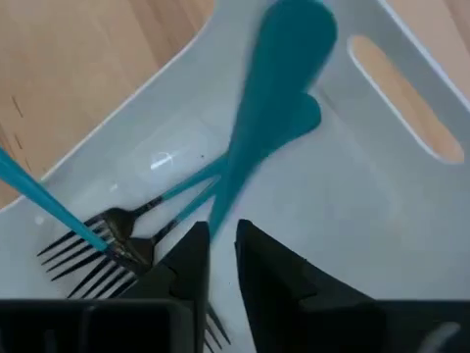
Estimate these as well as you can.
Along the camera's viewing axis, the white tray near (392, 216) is 6.7 inches out.
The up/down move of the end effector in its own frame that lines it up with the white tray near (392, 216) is 0.9 inches down.
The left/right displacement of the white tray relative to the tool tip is 3.8 inches to the right.
